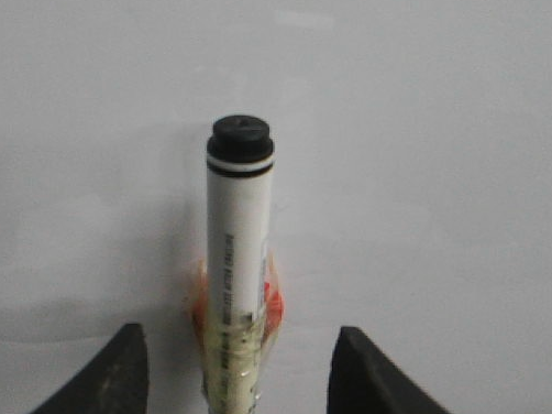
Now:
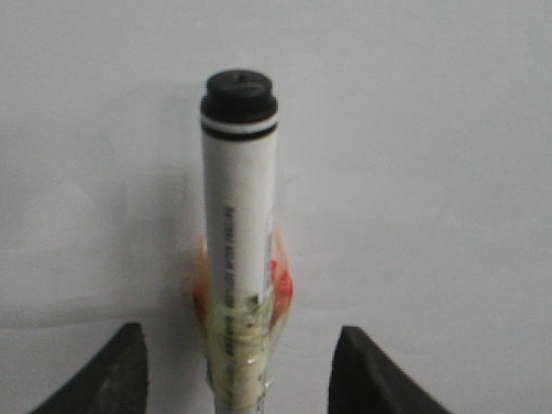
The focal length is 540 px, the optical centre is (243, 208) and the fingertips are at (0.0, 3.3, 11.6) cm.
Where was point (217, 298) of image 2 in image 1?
[215, 316]
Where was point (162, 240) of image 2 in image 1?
[162, 261]
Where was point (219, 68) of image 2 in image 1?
[220, 106]
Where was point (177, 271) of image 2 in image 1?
[177, 291]
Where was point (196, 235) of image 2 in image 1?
[196, 257]
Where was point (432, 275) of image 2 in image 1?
[417, 294]
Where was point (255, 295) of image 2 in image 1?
[250, 314]
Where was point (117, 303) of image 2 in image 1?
[119, 320]
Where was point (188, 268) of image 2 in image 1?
[188, 288]
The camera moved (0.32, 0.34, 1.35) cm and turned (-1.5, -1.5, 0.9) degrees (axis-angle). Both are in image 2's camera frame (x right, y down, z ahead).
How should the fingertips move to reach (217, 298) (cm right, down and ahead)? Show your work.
In image 1: (215, 316)
Lens distortion: small, but the parallax is too slight for a reliable depth
Estimated depth ≈ 13.3 cm
Right of the camera = (x − centre x) × depth / focal length = (217 − 243) × 13.3 / 540 = -0.6 cm
Down from the camera = (y − centre y) × depth / focal length = (298 − 208) × 13.3 / 540 = 2.2 cm
From the fingertips = (right, down, depth) − fingertips = (-0.6, 2.2, 13.3) − (0.0, 3.3, 11.6) = (-0.6, -1.1, 1.7) cm
Between the fingers? no
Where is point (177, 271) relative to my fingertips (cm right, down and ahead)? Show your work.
In image 1: (177, 291)
Lens distortion: small
Corrected for the turn = (177, 291) rotated by (1.5, 1.5, -0.9) degrees = (193, 277)
Shift in x = 193 − 177 = 16 px
Pixels from centre = 193 − 243 = -50 px
Depth = (focal length × move right − pixels from centre × move ahead) / shift = (540 × 0.32 − (-50) × 1.35) / 16 = (172.8 − (-67.5)) / 16 = 240.3 / 16 = 15.0 cm
Right of the camera = (x − centre x) × depth / focal length = (177 − 243) × 15.0 / 540 = -1.8 cm
Down from the camera = (y − centre y) × depth / focal length = (271 − 208) × 15.0 / 540 = 1.8 cm
From the fingertips = (right, down, depth) − fingertips = (-1.8, 1.8, 15.0) − (0.0, 3.3, 11.6) = (-1.8, -1.5, 3.4) cm
Between the fingers? no
